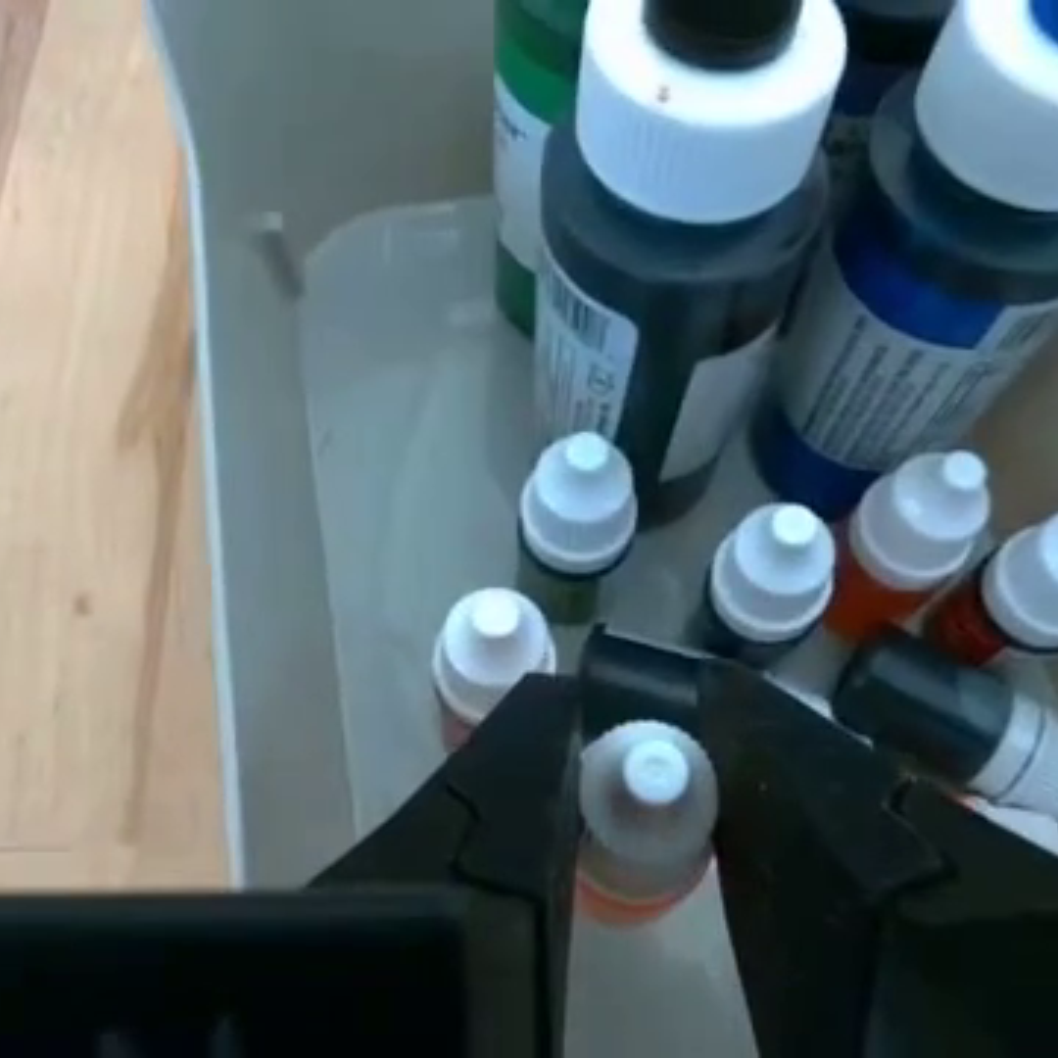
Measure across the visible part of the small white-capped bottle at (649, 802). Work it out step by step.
True size ~ 1.8 cm
Edge pixels: (649, 721), (649, 903)
Apparent size = 903 - 721 = 182 px
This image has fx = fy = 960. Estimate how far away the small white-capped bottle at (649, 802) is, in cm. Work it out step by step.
Depth = focal length * true size / apparent size = 960 * 1.8 / 182 = 9.5 cm
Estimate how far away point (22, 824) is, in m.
0.157
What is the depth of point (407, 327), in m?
0.194
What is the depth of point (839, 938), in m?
0.065
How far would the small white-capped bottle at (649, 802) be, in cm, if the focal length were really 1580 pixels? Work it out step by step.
Depth = focal length * true size / apparent size = 1580 * 1.8 / 182 = 15.6 cm
